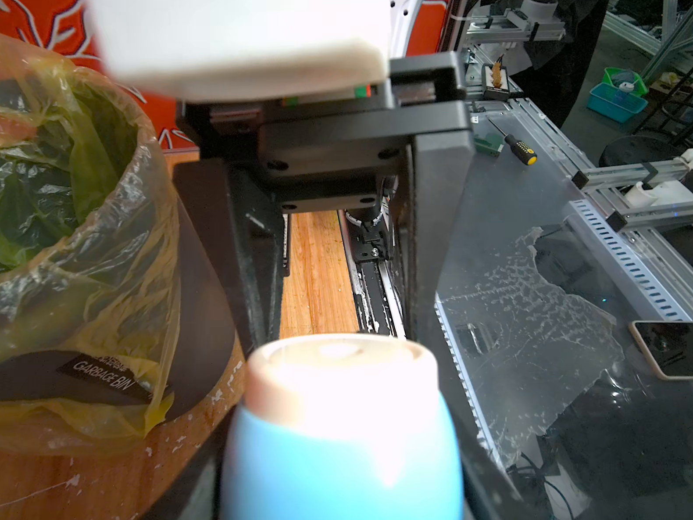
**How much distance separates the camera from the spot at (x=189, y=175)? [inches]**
About 4.0 in.

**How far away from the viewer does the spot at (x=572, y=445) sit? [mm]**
Looks like 362 mm.

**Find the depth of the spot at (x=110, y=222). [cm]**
Somewhere near 15.9 cm.

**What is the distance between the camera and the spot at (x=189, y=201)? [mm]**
Maybe 102 mm.

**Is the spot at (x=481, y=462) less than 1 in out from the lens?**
no

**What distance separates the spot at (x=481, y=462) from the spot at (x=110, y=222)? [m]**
About 0.194 m.

